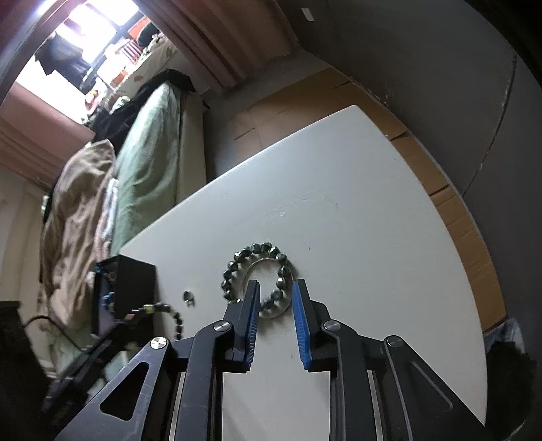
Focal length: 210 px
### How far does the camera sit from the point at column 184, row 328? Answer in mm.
191 mm

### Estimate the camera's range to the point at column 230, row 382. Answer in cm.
14.9 cm

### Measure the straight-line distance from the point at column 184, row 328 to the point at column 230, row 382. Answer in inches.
3.0 in

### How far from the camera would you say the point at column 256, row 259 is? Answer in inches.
7.0 in

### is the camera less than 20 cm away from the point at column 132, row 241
no

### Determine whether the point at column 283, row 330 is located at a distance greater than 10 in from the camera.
no

